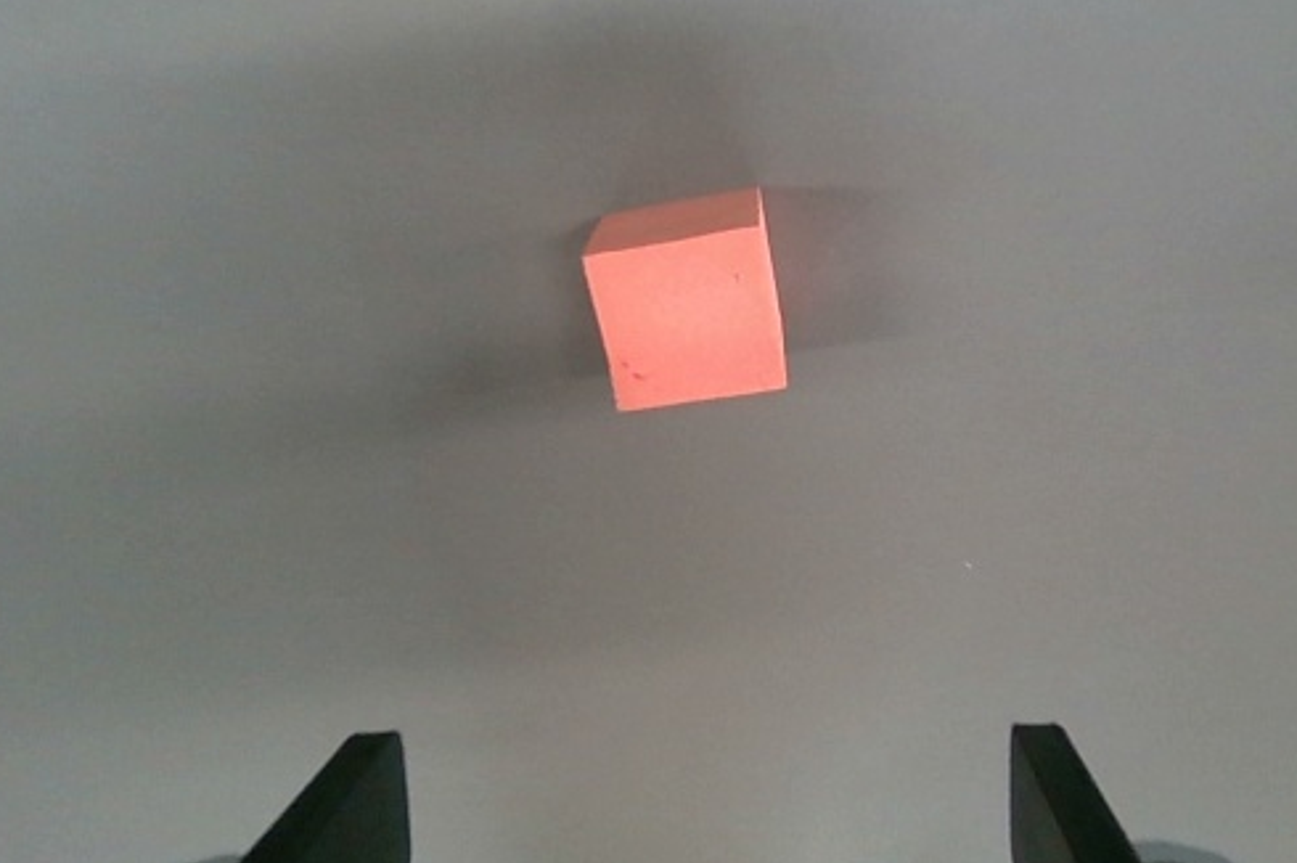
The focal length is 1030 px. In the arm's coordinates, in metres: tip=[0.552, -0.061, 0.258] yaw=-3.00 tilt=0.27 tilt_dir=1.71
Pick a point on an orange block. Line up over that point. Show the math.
Orange block: pixel (678, 273)
Spot straight below the gripper: (739, 319)
Offset right in the picture ≈ -0.020 m
Offset up in the picture ≈ 0.016 m
Picture right, in the arm's axes = (cos(yaw), sin(yaw)) = (cos(-3.00), sin(-3.00)) = (-0.990, -0.141)
Picture up, in the arm's axes = (-sin(yaw), cos(yaw)) = (0.141, -0.990)
Move = offset right × picture right + offset up × picture up = -0.020 × (-0.990, -0.141) + 0.016 × (0.141, -0.990) = (0.022, -0.013) m
New position = tip + move = (0.552, -0.061) + (0.022, -0.013) = (0.574, -0.074) m
Distance to move = √(0.022² + (-0.013)²) = 0.026 m
Already lined up (within 0.02 m)? 0.026 ≥ 0.02, so no
